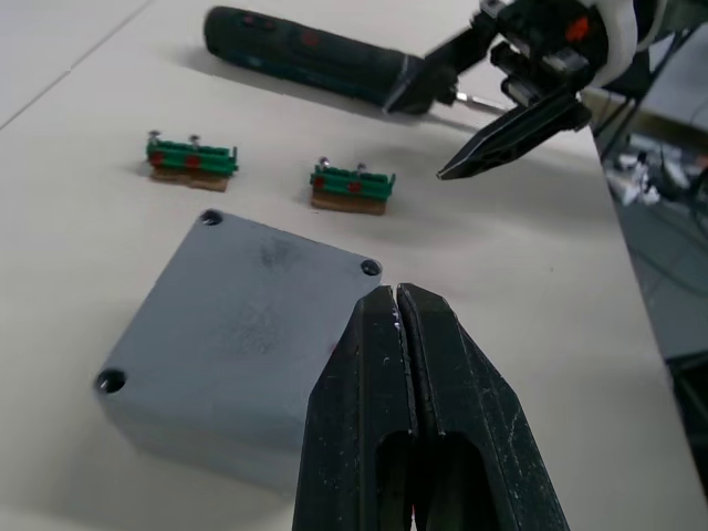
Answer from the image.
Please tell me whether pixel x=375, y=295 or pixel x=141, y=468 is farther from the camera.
Pixel x=141, y=468.
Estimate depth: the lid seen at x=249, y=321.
Approx. 14 cm.
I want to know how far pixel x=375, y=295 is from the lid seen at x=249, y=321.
Approx. 7 cm.
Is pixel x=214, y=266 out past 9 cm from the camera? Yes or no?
Yes.
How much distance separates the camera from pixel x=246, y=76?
Approx. 32 cm.
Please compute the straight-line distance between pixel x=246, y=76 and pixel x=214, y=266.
Approx. 23 cm.
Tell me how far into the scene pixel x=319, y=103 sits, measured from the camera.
Approx. 32 cm.
